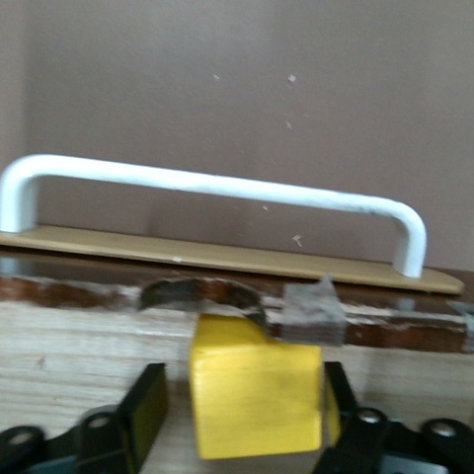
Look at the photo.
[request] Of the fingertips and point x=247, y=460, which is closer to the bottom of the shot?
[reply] point x=247, y=460
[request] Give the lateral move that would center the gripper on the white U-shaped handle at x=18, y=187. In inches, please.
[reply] left by 3.1 in
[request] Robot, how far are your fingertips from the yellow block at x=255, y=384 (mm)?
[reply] about 31 mm
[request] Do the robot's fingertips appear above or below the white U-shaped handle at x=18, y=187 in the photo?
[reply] below
